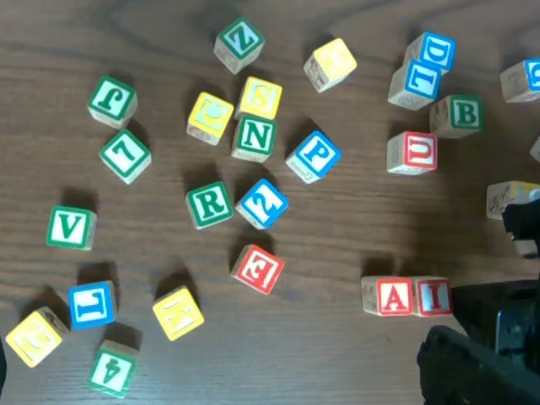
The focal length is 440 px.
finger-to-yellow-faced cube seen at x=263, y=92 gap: 29.4 centimeters
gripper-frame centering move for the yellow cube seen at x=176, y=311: 2.4 centimeters to the left and 15.0 centimeters down
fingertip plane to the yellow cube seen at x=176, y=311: 18.8 centimeters
